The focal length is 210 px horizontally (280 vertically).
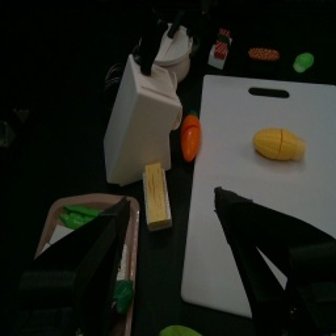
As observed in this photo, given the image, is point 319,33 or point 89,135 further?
point 319,33

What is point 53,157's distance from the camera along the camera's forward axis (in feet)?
1.26

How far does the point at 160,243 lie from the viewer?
30.1 cm

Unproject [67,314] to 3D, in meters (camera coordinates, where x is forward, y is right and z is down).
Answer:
(0.068, -0.034, 0.036)

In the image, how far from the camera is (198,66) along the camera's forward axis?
47.7 cm

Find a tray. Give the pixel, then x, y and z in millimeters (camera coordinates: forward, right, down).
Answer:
[134,231], at (300, -50, 68)

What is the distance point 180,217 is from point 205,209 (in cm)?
4.0

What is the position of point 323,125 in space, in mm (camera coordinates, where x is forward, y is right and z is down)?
(376, 286, -62)

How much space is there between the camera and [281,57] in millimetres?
471

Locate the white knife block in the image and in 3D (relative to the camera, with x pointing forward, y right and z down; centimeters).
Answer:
(137, 118), at (26.6, -4.1, -4.9)

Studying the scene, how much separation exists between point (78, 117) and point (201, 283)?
343mm

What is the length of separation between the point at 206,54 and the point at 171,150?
9.27 inches

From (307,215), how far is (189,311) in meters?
0.20

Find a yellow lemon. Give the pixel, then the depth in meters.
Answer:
[277,143], 0.324 meters

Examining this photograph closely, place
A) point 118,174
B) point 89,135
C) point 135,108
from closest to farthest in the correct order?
point 135,108, point 118,174, point 89,135

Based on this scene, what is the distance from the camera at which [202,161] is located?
1.176 ft

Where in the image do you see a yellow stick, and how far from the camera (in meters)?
(156, 194), 0.301 meters

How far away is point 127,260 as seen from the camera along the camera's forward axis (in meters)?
0.28

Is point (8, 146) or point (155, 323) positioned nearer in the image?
point (155, 323)

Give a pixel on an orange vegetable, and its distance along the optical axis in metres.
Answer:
(190, 135), 0.350 metres

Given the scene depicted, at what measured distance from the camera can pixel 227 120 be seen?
397 millimetres

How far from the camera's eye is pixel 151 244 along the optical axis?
30.1 cm
